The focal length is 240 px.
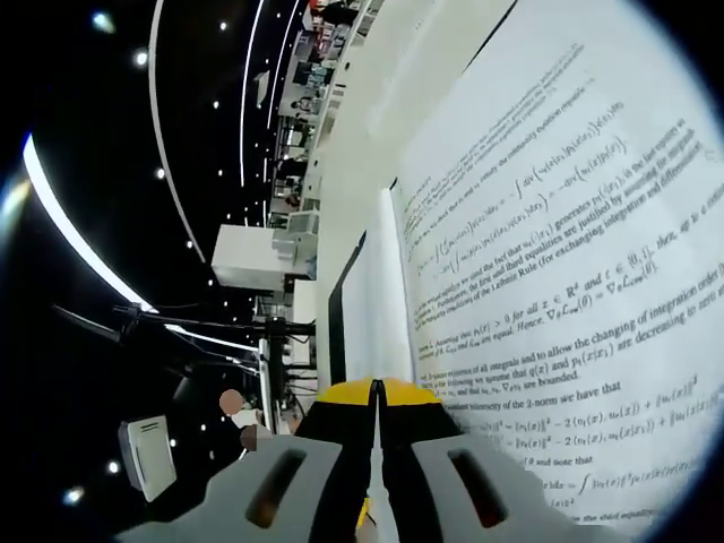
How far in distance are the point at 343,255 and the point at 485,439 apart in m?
0.309

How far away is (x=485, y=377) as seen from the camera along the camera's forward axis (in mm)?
67

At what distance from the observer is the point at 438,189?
104 mm

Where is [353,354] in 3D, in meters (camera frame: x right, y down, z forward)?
(-0.020, 0.083, 0.243)

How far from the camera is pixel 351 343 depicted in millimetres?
255

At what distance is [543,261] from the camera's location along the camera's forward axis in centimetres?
5.3

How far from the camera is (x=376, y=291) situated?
0.186m

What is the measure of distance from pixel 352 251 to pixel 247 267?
167.93 inches

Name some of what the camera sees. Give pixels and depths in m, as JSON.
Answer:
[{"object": "printed page", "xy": [543, 284], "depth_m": 0.053}]

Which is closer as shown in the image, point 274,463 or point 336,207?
point 274,463

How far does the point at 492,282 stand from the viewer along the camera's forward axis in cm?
7.1

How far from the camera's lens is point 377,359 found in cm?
17.0

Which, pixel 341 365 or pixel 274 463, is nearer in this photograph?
pixel 274 463

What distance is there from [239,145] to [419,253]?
18.394 feet

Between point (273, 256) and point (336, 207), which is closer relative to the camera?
point (336, 207)

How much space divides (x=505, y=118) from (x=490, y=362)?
86mm

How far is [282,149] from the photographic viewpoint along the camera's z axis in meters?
4.873

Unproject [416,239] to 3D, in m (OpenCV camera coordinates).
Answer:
(0.023, -0.019, 0.121)
